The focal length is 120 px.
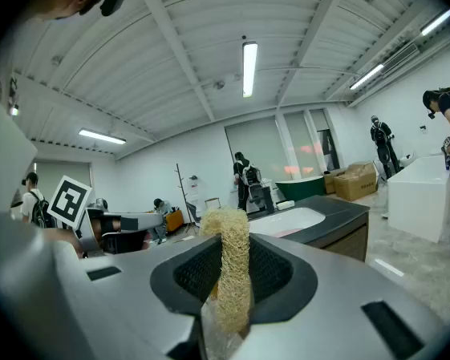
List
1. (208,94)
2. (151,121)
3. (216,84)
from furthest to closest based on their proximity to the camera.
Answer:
(151,121), (208,94), (216,84)

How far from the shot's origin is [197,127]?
339.7 cm

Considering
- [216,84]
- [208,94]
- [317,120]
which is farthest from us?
[317,120]

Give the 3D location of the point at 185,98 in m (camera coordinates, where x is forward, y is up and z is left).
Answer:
(2.191, 1.688, 0.847)

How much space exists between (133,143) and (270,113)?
4.37 meters

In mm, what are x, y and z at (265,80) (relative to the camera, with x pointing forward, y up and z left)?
(2083, 2168, -835)

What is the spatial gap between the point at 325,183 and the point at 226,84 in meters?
3.19

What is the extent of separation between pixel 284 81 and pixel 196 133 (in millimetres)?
2704

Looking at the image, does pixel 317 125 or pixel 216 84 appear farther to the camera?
pixel 317 125

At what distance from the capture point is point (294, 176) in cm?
304.1

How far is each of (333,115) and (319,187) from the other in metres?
2.71

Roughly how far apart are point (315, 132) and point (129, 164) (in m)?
6.04

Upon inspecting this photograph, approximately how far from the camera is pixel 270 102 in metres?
2.94

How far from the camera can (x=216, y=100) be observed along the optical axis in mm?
2541

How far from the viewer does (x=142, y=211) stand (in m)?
3.50

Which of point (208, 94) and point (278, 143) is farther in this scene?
point (278, 143)

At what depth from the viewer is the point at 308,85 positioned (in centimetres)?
222.7

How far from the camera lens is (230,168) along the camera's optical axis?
10.789ft

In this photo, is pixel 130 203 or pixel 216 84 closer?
pixel 216 84

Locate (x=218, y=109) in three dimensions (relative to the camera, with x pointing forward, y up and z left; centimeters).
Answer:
(295.6, 187.8, 19.6)

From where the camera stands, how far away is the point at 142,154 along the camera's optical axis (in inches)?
139.59

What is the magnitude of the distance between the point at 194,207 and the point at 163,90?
2.30 m

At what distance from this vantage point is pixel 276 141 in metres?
3.25
